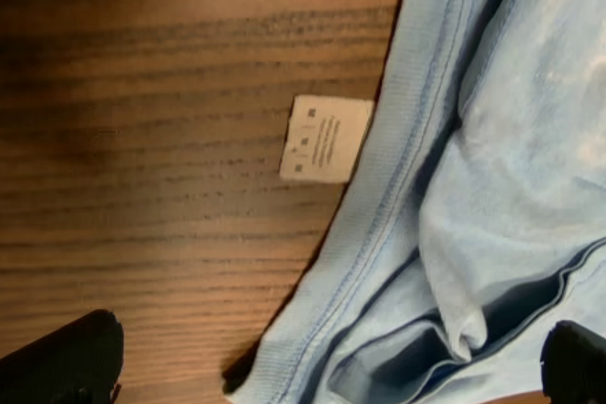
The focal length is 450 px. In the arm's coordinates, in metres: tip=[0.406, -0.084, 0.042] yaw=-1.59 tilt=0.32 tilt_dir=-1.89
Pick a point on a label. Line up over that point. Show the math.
Label: at (329, 121)
Going straight down, the gripper lands at: (281, 202)
Error right in the picture ~ 0.015 m
Error up in the picture ~ 0.025 m
Picture right, in the arm's axes = (cos(yaw), sin(yaw)) = (cos(-1.59), sin(-1.59)) = (-0.019, -1.000)
Picture up, in the arm's axes = (-sin(yaw), cos(yaw)) = (1.000, -0.019)
Move = error right * picture right + error up * picture up = 0.015 * (-0.019, -1.000) + 0.025 * (1.000, -0.019) = (0.025, -0.015) m
New position = tip + move = (0.406, -0.084) + (0.025, -0.015) = (0.431, -0.099) m
Distance to move = sqrt(0.025**2 + (-0.015)**2) = 0.029 m
Lined up to begin with (within 0.02 m)? 0.029 >= 0.02, so no
